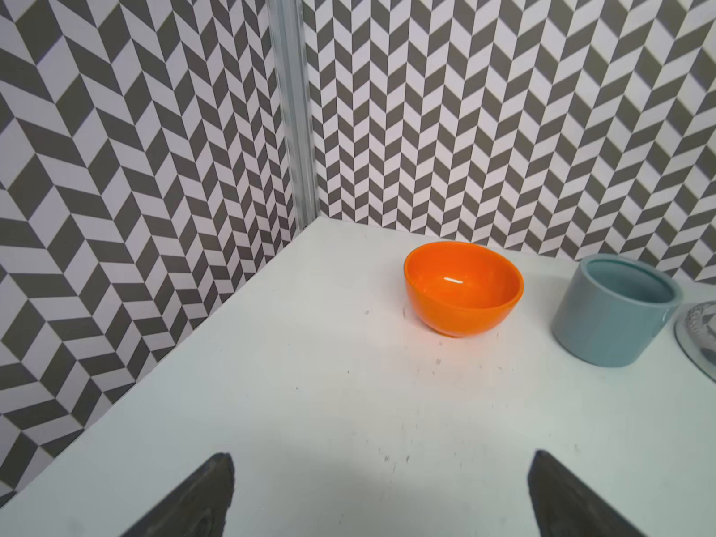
Query: Can you tell me the distance from the gripper's fingers to the grey-blue cup near x=611, y=311? Round it.
Result: approx. 0.28 m
Query: To grab the orange bowl near x=462, y=288, do I steer left or right?
Result: right
Query: Along the line the hand is pointing, how far ahead of the fingertips does the orange bowl near x=462, y=288 lie? Round it.
Result: approx. 0.27 m
